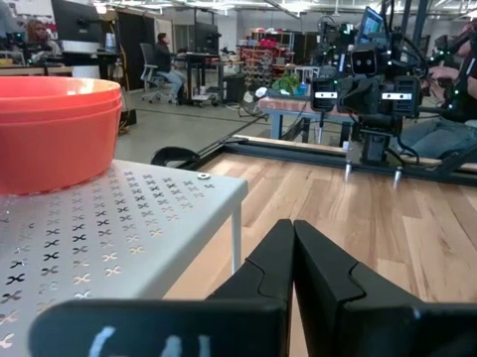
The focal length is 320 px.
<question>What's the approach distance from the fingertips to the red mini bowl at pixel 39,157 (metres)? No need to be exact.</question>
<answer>0.09 m from the fingertips.</answer>
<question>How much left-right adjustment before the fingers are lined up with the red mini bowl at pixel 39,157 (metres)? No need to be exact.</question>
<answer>Roughly 0.15 m to the left.</answer>
